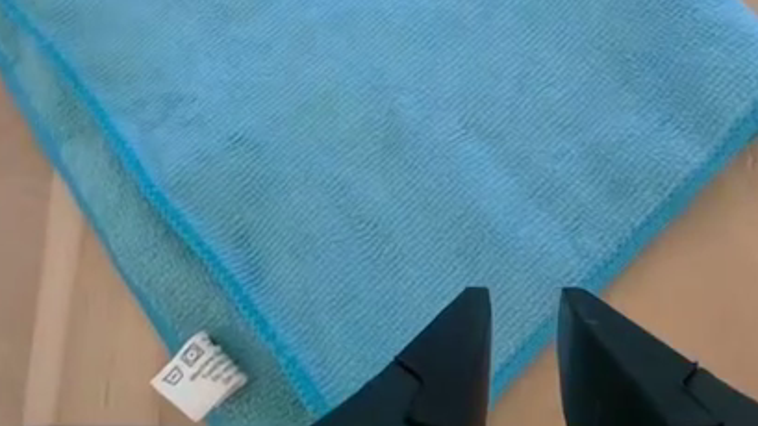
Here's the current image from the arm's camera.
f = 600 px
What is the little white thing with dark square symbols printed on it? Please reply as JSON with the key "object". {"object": "fabric label"}
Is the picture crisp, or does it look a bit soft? A bit soft
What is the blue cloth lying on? The blue cloth is lying on a light brown wooden surface.
To grasp the small white care label at pixel (199, 375), what opening width is needed in cm? No need to be exact. around 2 cm
i need the depth for the small white care label at pixel (199, 375)
[cm] No need to be exact. around 18 cm
